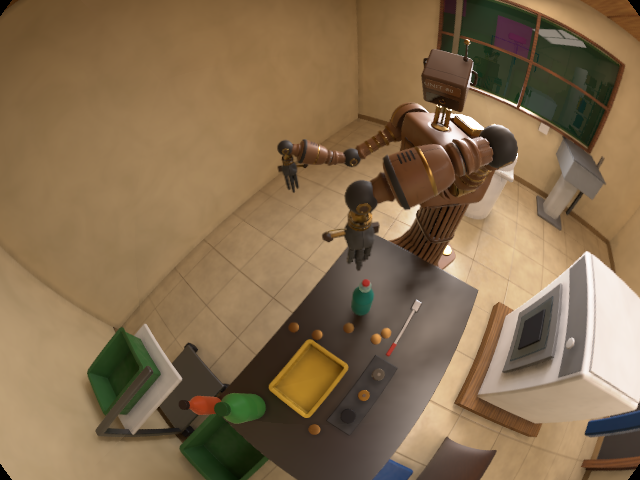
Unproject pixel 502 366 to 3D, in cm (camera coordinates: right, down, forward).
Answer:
(114.4, 79.3, 100.9)

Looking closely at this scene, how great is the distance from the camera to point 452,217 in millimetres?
1089

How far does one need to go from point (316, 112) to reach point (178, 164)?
1.835 m

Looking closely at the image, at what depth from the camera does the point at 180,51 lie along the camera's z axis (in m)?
1.096

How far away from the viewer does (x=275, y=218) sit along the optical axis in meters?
2.287

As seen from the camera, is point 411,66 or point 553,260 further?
point 411,66

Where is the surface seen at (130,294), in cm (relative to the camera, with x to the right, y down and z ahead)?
(-177.2, 51.0, 166.0)

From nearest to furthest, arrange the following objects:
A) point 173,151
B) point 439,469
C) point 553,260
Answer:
1. point 439,469
2. point 173,151
3. point 553,260

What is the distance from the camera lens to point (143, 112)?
1.153 meters

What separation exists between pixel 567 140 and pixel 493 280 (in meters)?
2.077

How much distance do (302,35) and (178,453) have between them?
12.312ft

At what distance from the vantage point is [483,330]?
1.436 m

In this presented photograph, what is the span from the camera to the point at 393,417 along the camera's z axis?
62.1 cm

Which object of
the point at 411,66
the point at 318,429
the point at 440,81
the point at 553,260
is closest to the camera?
the point at 440,81

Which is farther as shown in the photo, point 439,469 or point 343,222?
point 343,222

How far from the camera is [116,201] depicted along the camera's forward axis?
1.278 metres

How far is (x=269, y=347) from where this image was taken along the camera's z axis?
81.5cm

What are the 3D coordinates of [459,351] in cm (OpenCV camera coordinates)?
(102.2, 81.7, 138.0)

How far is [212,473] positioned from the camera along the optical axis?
82.7cm

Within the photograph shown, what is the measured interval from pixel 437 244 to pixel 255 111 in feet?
6.418

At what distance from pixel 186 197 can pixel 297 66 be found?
5.796 feet

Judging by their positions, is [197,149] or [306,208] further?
[306,208]

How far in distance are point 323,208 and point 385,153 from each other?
1.262 metres
